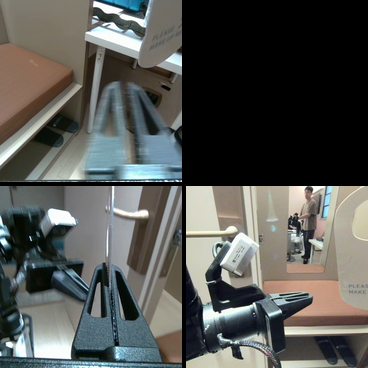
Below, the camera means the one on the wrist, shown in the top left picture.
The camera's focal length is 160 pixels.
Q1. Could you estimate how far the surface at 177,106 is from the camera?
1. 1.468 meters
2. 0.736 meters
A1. 1.

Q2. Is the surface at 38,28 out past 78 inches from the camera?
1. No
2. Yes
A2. 1.

